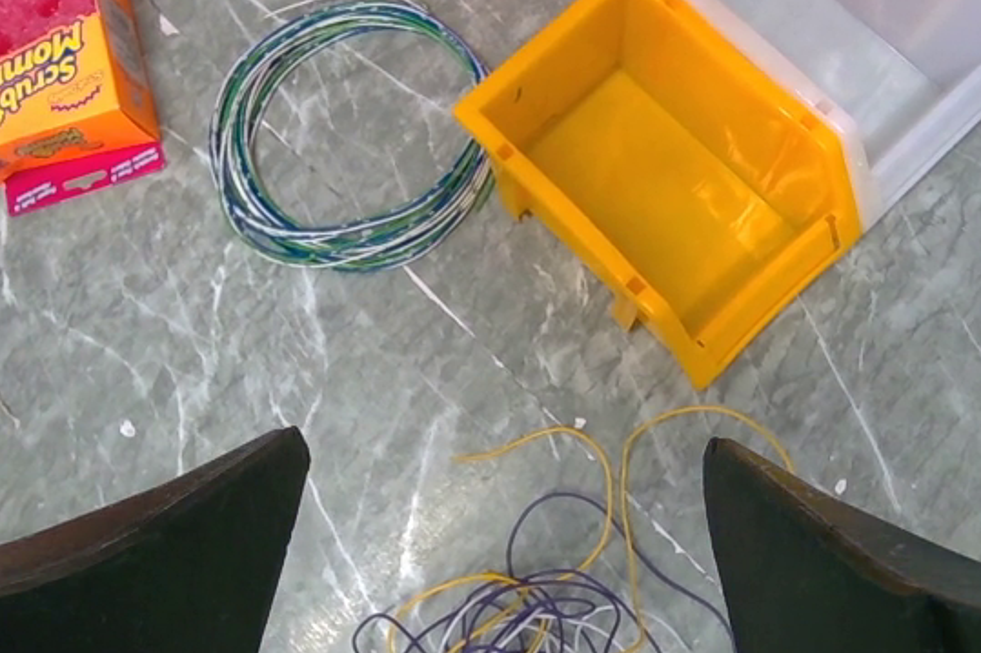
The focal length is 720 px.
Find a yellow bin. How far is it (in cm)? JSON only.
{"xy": [696, 184], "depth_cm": 40.6}
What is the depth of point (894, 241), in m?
0.396
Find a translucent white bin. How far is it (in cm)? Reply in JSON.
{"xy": [889, 24], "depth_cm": 40.0}
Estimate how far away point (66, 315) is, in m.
0.419
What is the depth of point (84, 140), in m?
0.412
